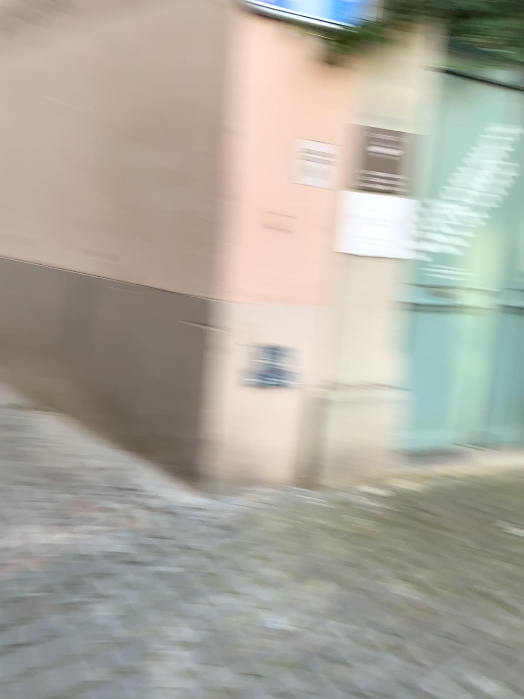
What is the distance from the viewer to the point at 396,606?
1986 mm

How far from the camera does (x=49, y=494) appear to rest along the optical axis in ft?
8.38

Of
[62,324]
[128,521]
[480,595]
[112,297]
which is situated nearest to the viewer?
[480,595]

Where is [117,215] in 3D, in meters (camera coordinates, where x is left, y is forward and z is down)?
(0.66, 2.64, -0.58)

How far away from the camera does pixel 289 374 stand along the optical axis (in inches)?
109

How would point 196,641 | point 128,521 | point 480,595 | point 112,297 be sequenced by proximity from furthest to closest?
point 112,297, point 128,521, point 480,595, point 196,641

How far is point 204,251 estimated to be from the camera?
256 cm

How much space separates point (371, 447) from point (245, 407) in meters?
0.66

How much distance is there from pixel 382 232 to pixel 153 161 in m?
1.11

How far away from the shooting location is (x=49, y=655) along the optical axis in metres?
1.67

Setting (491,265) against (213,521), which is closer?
(213,521)

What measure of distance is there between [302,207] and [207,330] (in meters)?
0.70

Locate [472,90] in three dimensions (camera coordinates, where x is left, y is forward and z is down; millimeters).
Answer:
(-1100, 3016, -1310)

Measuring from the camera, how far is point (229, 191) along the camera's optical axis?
2617mm

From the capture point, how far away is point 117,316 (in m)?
2.70

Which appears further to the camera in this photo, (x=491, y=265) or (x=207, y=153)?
(x=491, y=265)

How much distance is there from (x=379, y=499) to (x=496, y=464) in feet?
2.76

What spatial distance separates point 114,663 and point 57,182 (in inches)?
86.1

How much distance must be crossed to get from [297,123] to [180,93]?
1.71 feet

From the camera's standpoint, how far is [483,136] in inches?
118

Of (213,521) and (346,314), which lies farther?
(346,314)

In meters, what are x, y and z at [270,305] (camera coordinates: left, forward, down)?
(-0.04, 2.71, -0.17)

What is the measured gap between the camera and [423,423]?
3039 mm
